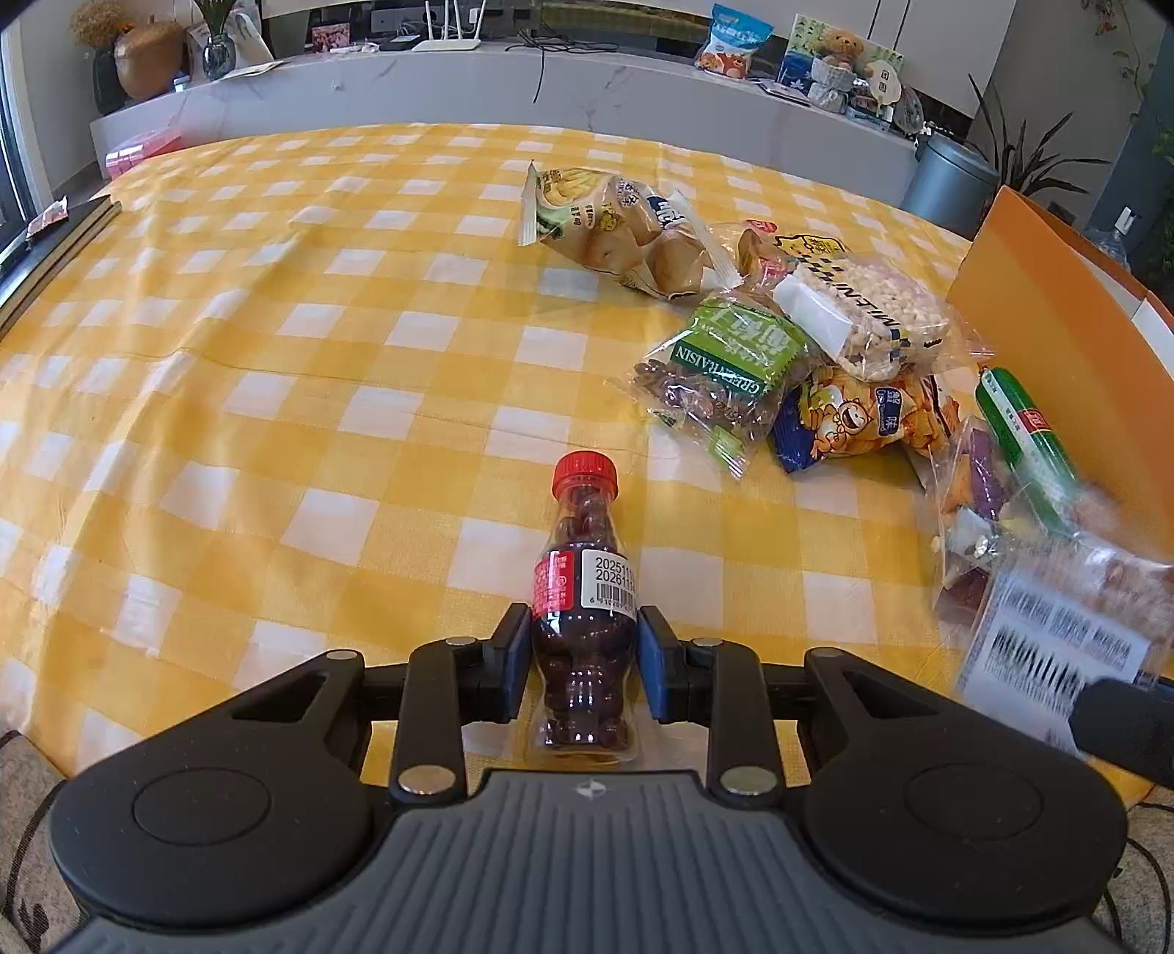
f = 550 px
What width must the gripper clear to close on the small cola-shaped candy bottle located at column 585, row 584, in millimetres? 27 millimetres
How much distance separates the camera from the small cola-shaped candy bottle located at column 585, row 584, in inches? 5.5 inches
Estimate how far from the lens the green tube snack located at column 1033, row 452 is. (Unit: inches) 5.8 inches
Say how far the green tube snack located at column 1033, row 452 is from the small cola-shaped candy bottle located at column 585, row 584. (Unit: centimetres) 16.5 centimetres
